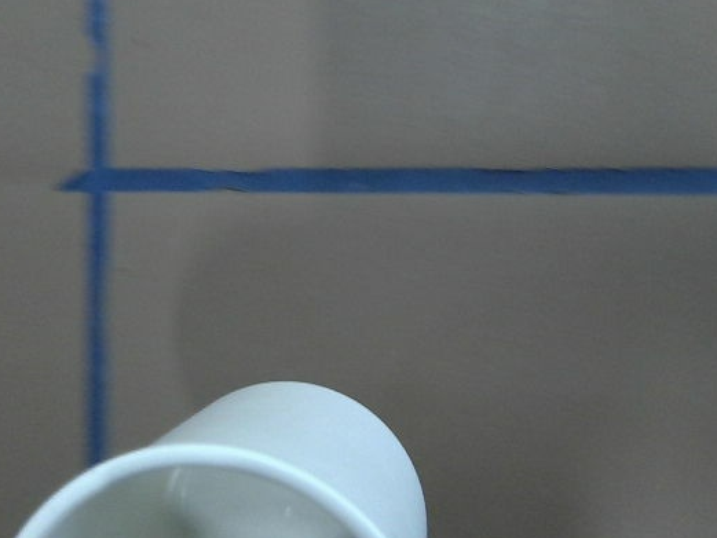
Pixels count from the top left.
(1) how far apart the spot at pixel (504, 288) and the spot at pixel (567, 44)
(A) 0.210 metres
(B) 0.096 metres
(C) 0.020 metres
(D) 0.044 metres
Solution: B
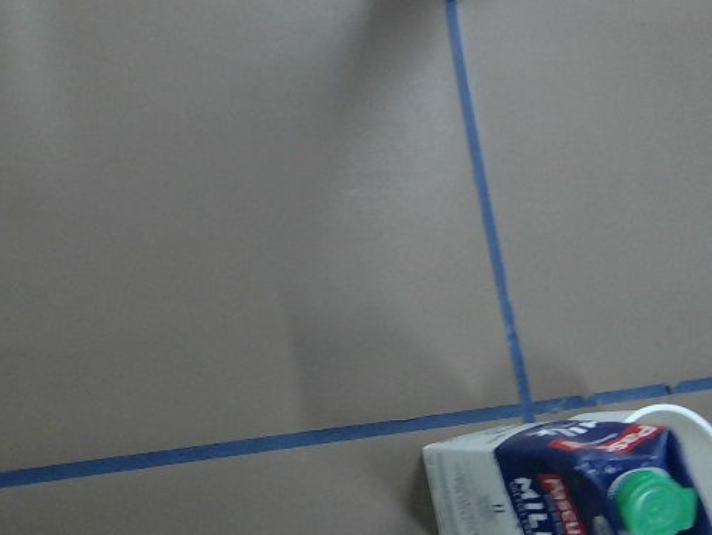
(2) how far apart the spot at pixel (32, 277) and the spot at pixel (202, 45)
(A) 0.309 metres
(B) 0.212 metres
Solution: B
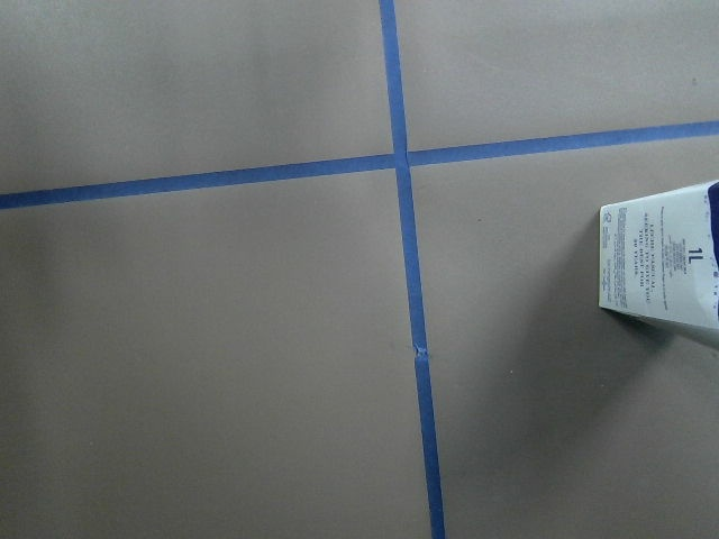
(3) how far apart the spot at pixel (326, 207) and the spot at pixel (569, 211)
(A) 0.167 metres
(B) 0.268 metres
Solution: A
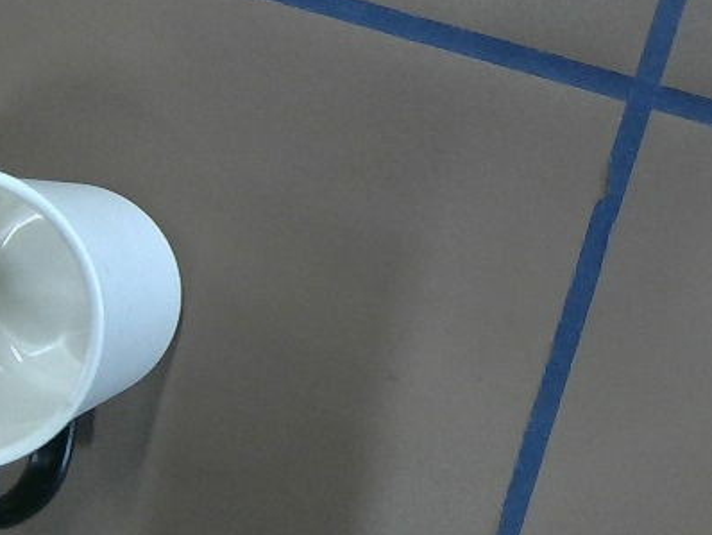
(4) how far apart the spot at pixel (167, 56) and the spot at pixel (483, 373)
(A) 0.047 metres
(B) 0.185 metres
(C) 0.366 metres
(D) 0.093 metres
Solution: B
